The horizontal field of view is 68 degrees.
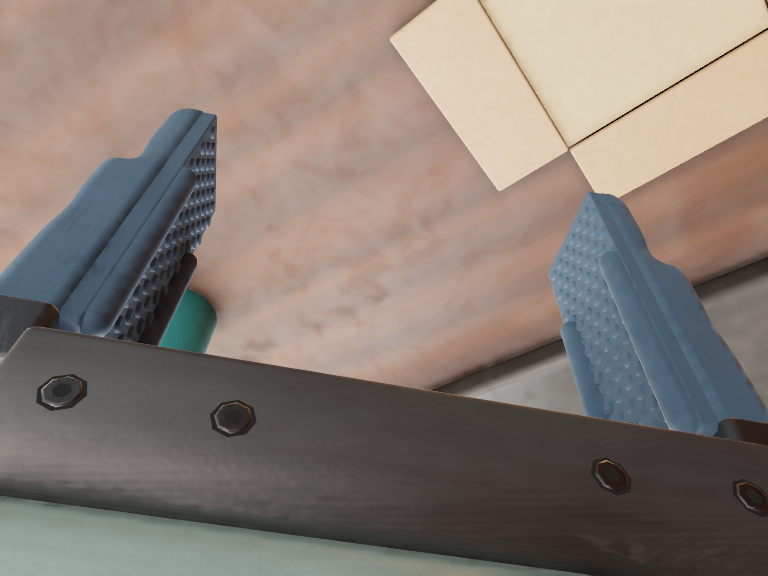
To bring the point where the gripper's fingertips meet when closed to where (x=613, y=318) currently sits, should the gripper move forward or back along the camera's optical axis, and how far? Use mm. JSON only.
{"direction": "back", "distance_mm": 29}

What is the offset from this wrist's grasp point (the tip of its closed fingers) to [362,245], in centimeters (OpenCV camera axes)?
(-1.9, -0.7, 26.0)

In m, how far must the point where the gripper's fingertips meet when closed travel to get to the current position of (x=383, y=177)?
0.231

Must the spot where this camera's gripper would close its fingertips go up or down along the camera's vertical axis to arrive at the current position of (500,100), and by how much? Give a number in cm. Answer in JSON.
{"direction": "up", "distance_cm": 8.7}

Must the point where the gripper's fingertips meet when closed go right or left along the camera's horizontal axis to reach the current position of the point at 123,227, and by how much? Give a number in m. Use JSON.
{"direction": "left", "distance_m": 0.048}

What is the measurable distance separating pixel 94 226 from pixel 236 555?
0.219ft

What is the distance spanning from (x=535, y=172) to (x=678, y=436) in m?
0.318

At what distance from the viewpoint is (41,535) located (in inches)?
1.89

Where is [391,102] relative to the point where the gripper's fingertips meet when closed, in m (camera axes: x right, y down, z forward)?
(0.001, -0.089, 0.193)

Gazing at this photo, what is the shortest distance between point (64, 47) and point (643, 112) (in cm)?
34.2

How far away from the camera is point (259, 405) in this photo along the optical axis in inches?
2.49

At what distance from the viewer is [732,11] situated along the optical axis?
0.304 meters

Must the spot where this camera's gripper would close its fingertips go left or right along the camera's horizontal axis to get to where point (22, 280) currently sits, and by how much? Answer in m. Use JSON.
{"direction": "left", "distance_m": 0.056}

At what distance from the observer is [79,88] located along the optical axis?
34.7 centimetres

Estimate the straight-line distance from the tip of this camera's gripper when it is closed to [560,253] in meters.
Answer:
0.048

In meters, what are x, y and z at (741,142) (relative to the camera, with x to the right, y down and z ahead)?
(0.221, -0.090, 0.352)

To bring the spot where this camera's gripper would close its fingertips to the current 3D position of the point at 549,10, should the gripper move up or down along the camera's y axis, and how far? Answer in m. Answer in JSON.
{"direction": "up", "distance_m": 0.126}

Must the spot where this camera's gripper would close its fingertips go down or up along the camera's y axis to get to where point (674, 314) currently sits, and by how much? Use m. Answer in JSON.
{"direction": "down", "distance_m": 0.029}

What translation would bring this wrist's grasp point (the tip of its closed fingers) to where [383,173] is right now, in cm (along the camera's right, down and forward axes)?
(-0.4, -5.2, 22.3)

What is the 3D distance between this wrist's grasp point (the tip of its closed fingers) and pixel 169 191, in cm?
6.2
